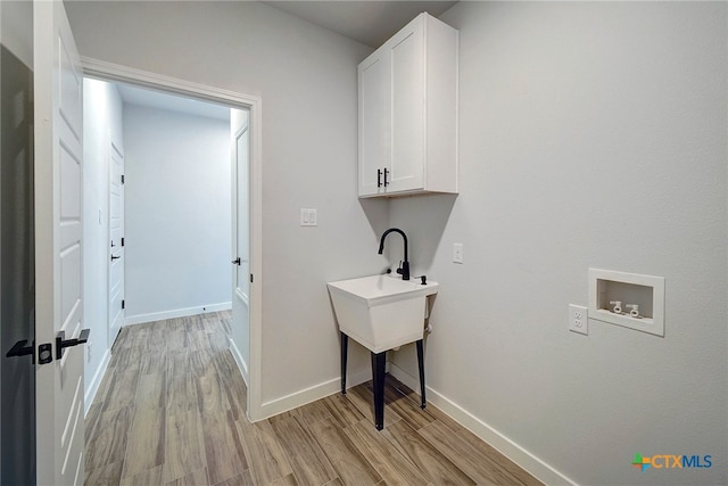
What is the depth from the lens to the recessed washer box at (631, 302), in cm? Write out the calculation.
Edge pixels: (588, 302), (665, 302)
Actual span across the view: about 30.7 cm
Span in pixels = 665 - 588 = 77 px
Focal length: about 300 px
Depth = focal length * actual span / span in pixels = 300 * 30.7 / 77 = 119.6 cm
